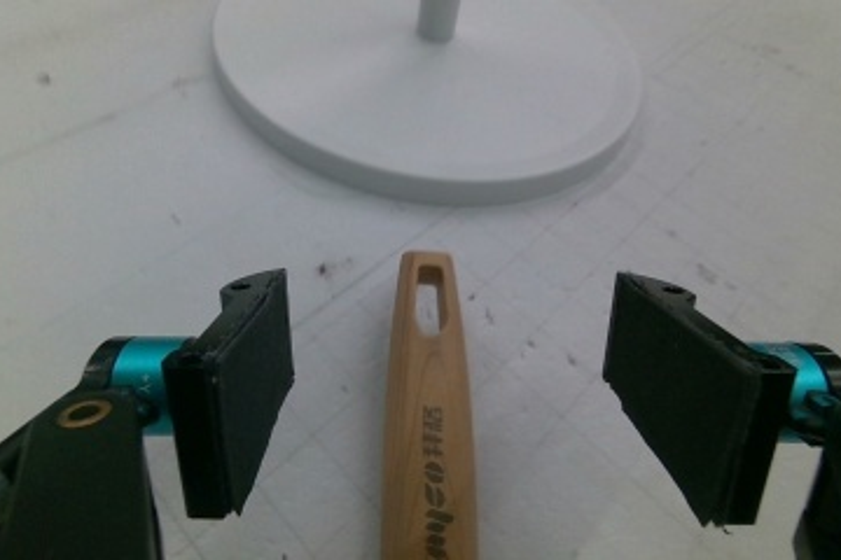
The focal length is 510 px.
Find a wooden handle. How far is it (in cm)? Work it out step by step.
Position in the image: (428, 449)
Endpoints: (386, 406), (470, 406)
Size in pixels = 470 − 386 = 84 px
Physical size ≈ 2.2 cm
Distance from the camera = focal length × physical size ÷ size in pixels = 510 × 2.2 ÷ 84 = 13.4 cm
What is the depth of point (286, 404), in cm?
15.2
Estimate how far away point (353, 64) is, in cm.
23.1
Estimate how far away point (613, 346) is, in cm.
10.9
